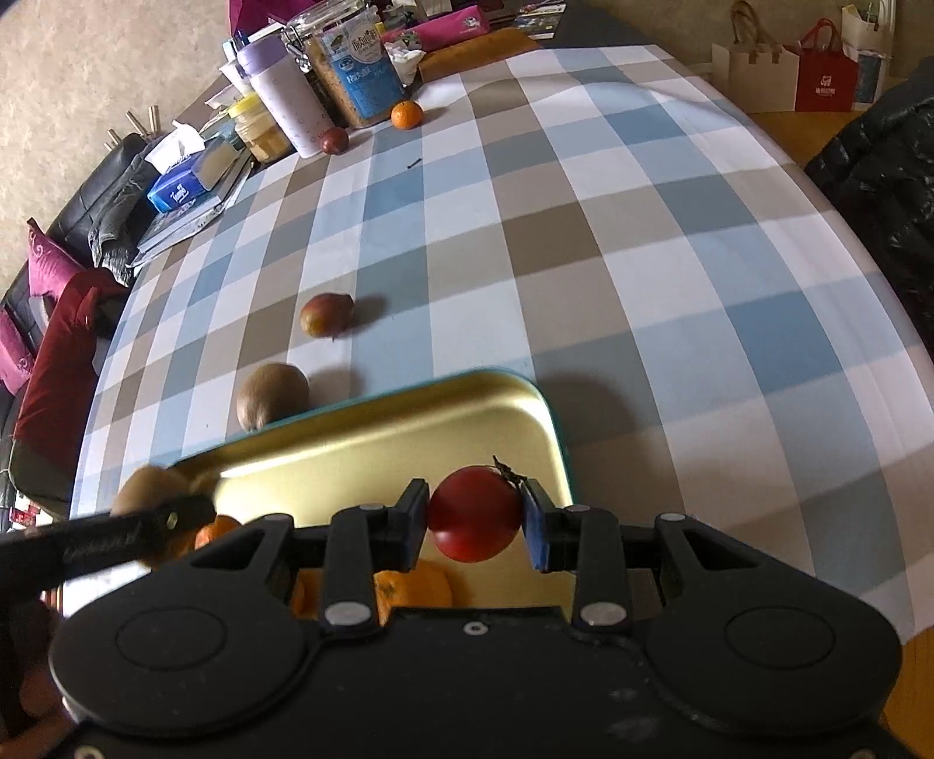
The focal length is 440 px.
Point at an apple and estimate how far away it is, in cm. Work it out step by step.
Position in the image: (326, 314)
Opposite edges: (327, 292), (327, 337)
Apparent span = 337 - 292 = 45 px
Real span ≈ 3.4 cm
Depth = focal length × real span / apparent span = 440 × 3.4 / 45 = 33.2 cm
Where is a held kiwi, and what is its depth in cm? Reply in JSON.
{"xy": [154, 484], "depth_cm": 17.3}
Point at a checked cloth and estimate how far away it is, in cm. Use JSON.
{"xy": [584, 234], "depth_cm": 30.4}
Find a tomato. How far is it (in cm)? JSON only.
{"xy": [474, 512], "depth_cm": 12.6}
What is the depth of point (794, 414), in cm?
20.1
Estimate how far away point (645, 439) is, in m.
0.225
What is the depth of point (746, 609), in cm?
5.1
